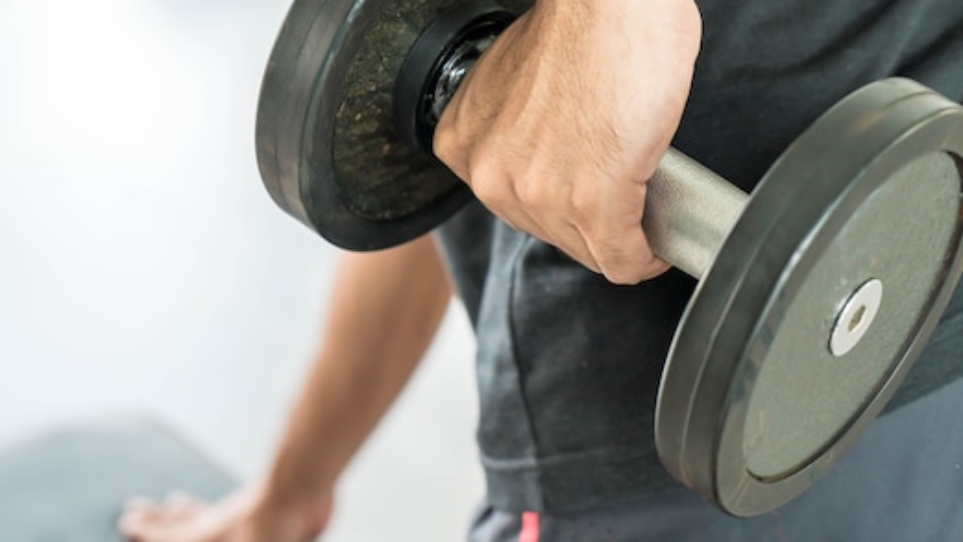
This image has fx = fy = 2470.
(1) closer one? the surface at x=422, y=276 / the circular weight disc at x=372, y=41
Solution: The circular weight disc at x=372, y=41.
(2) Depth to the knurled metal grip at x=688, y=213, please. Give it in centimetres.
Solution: Around 86.1 cm.
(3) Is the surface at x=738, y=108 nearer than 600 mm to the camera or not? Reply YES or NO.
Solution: NO.
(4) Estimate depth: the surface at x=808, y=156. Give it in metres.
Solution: Around 0.808 m.
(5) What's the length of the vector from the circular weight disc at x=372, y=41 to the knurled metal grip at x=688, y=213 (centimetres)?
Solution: Around 14.6 cm.
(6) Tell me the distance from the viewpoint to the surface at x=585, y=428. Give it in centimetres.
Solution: Around 98.6 cm.
